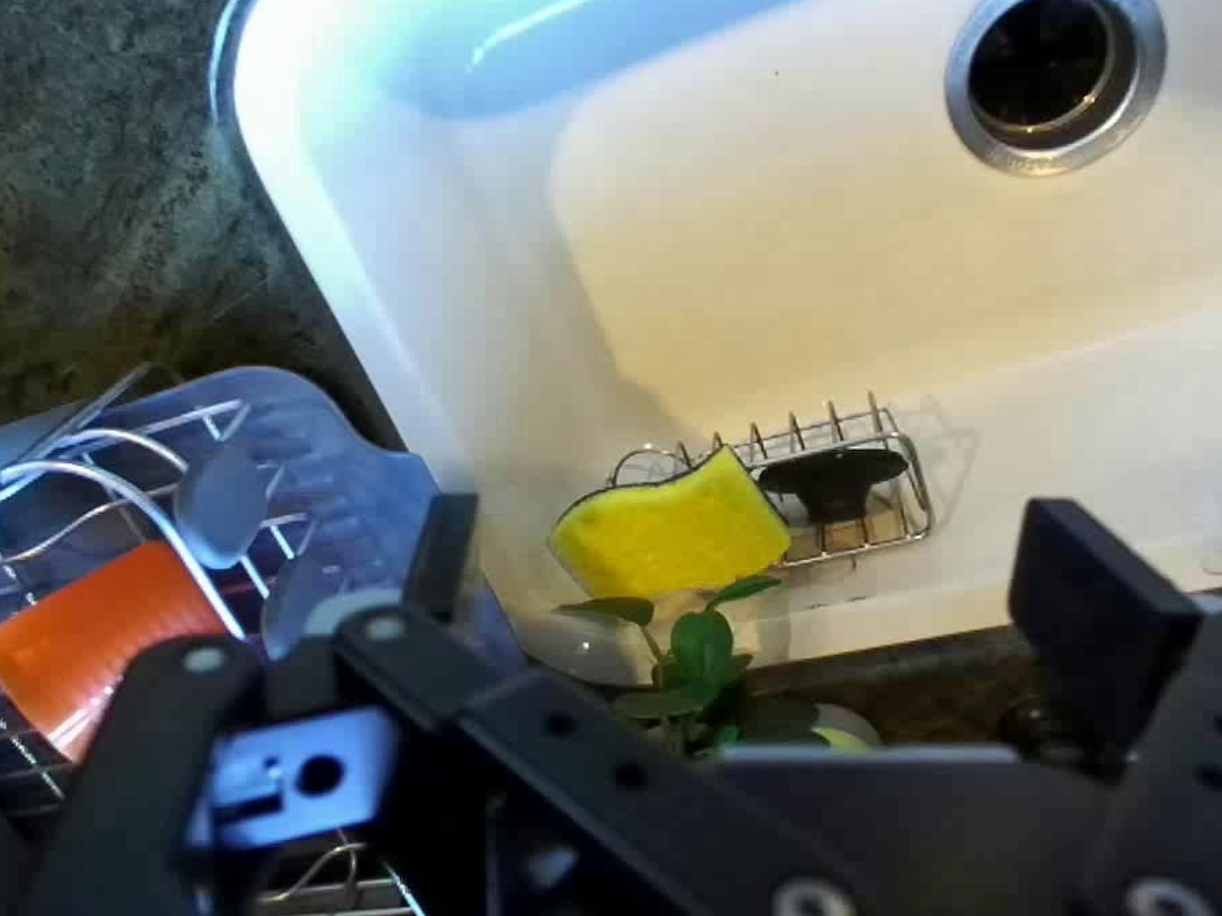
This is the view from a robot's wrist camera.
Input: How long would the sponge at [687, 533] be if I held it up to a ruler?
Output: About 10.8 centimeters.
Input: Tell me the distance from the camera to the plant at [697, 707].
Output: About 49.1 centimeters.
Input: Work out how far the sponge at [687, 533] is from the camera's viewpoint.
Output: About 51.5 centimeters.
